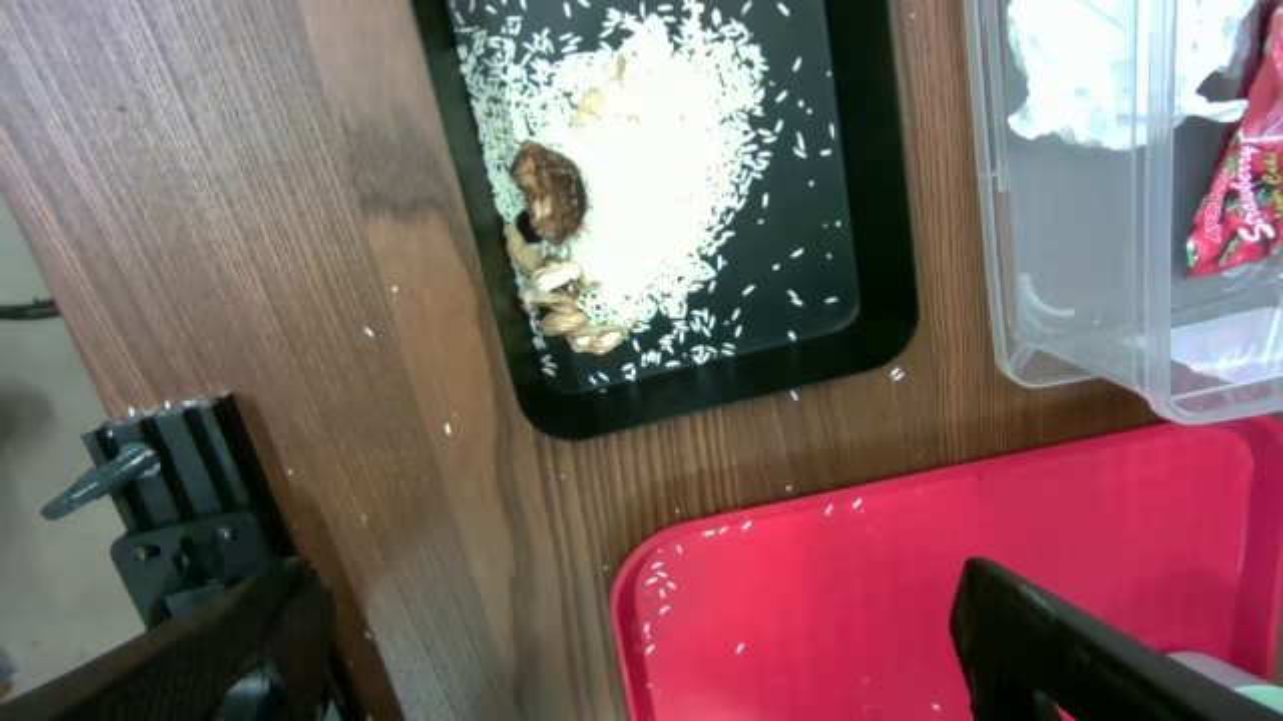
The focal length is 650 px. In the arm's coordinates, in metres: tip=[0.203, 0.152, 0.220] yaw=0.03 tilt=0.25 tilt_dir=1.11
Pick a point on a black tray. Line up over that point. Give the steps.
Black tray: pixel (852, 337)
Spot straight below the gripper: (585, 321)
Error right in the image ~ 0.139 m
Error up in the image ~ -0.011 m
Image right, in the arm's axes = (cos(yaw), sin(yaw)) = (cos(0.03), sin(0.03)) = (1.000, 0.030)
Image up, in the arm's axes = (-sin(yaw), cos(yaw)) = (-0.030, 1.000)
Move = error right * image right + error up * image up = 0.139 * (1.000, 0.030) + (-0.011) * (-0.030, 1.000) = (0.139, -0.007) m
New position = tip + move = (0.203, 0.152) + (0.139, -0.007) = (0.342, 0.145) m
Distance to move = sqrt(0.139**2 + (-0.007)**2) = 0.139 m
Lined up before moving (within 0.02 m)? 0.139 >= 0.02, so no
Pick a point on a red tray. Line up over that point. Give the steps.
Red tray: pixel (782, 601)
Spot straight below the gripper: (585, 321)
Error right in the image ~ 0.113 m
Error up in the image ~ -0.169 m
Image right, in the arm's axes = (cos(yaw), sin(yaw)) = (cos(0.03), sin(0.03)) = (1.000, 0.030)
Image up, in the arm's axes = (-sin(yaw), cos(yaw)) = (-0.030, 1.000)
Move = error right * image right + error up * image up = 0.113 * (1.000, 0.030) + (-0.169) * (-0.030, 1.000) = (0.118, -0.166) m
New position = tip + move = (0.203, 0.152) + (0.118, -0.166) = (0.321, -0.014) m
Distance to move = sqrt(0.118**2 + (-0.166)**2) = 0.204 m
Lined up before moving (within 0.02 m)? 0.204 >= 0.02, so no
